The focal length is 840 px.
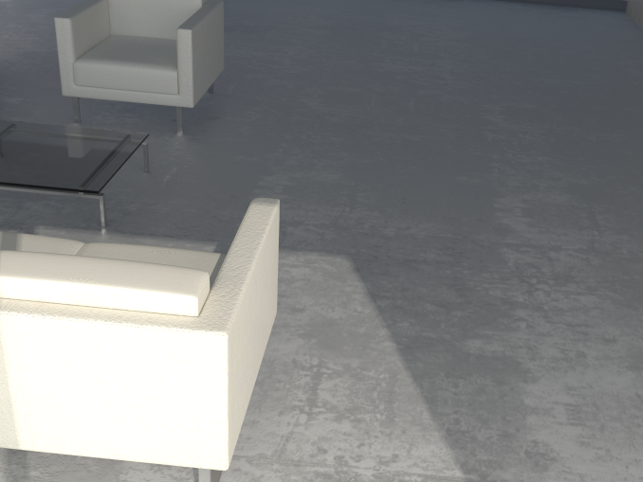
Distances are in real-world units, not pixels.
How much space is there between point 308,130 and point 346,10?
3.30 m

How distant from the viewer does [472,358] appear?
301cm

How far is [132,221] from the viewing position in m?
3.85

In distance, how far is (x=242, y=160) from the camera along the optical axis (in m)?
4.55

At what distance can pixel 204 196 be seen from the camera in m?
4.12

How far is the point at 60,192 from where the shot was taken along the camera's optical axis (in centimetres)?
372

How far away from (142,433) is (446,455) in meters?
0.92

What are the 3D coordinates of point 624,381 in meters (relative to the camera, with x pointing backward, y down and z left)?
(-2.92, 0.50, -1.07)

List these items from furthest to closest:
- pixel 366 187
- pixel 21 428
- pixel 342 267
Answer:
pixel 366 187 > pixel 342 267 > pixel 21 428

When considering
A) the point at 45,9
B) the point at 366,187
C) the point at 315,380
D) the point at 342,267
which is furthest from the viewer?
the point at 45,9

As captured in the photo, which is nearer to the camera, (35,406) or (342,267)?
(35,406)

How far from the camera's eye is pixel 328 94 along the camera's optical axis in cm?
565

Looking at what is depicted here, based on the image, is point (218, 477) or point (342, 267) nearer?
point (218, 477)

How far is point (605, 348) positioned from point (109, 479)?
182cm

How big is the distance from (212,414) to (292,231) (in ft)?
5.77

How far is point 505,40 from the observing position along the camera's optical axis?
23.9 feet

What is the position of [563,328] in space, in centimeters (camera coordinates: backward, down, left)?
(-321, 34, -94)

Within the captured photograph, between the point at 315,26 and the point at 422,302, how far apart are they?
4506mm

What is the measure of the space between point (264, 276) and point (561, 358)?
1203mm

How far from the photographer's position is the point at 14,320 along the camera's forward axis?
208 centimetres

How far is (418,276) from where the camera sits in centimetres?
352

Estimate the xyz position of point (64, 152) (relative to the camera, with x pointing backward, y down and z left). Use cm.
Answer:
(-402, -41, 120)

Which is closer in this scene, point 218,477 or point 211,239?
point 218,477
